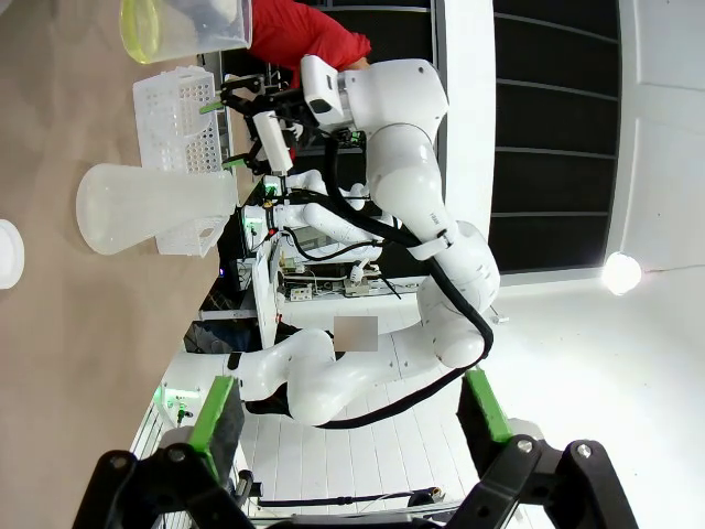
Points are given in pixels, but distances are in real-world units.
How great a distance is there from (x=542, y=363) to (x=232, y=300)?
2.932 m

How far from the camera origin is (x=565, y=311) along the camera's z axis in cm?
424.7

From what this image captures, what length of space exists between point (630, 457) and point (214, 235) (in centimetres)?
329.9

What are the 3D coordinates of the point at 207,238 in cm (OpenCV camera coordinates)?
(-23.9, -5.5, 63.9)

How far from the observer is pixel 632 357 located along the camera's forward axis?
10.884 ft

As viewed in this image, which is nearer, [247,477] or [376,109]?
[376,109]

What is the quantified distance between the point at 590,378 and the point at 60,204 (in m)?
4.012

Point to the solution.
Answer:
[149,42]

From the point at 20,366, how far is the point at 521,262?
5.470 m

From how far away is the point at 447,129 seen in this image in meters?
4.240

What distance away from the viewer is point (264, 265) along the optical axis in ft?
7.025

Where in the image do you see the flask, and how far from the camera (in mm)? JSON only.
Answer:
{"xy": [155, 208], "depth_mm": 378}

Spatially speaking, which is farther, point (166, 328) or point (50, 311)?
point (166, 328)

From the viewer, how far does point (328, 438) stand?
3032 millimetres

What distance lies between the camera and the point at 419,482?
8.567 ft

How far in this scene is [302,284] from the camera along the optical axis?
5215mm

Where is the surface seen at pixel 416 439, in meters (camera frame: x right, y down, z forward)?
(0.531, 1.341, 2.975)

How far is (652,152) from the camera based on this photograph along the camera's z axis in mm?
3652

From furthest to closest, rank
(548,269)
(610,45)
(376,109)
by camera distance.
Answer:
(548,269) → (610,45) → (376,109)
